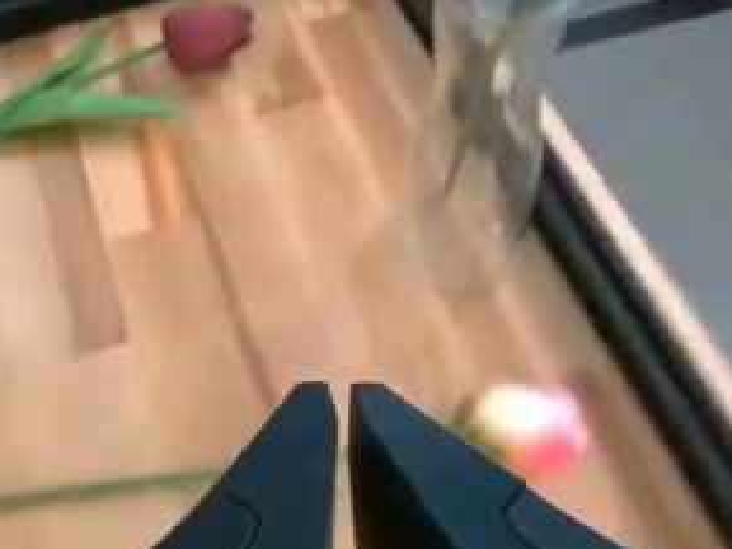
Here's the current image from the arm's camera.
Q1. What would a ruler say the dark maroon tulip at (x=212, y=26) is, lengthwise? Tell me briefly.
A1. About 47 mm, I think.

Q2. Please work out how wide the dark maroon tulip at (x=212, y=26) is. Tell me briefly.
A2. Maybe 33 mm.

